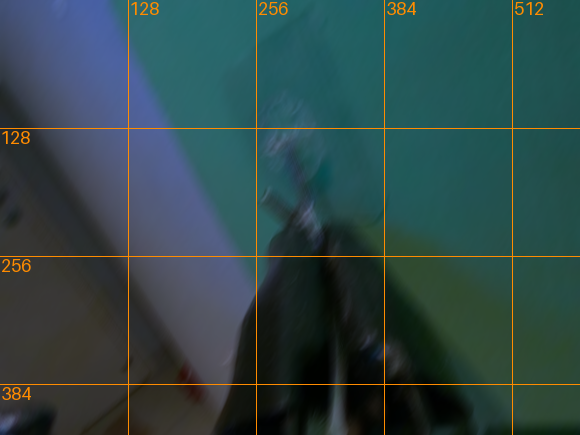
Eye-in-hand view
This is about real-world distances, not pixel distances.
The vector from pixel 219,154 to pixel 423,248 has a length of 3.7 inches.
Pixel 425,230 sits 3.8 inches from the camera.
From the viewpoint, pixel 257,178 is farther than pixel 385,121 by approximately 2.1 inches.
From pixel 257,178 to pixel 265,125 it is 1.1 inches.
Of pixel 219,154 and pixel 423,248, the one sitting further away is pixel 219,154.
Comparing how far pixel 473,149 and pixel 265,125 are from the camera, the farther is pixel 265,125.
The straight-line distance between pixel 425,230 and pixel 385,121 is 1.2 inches.
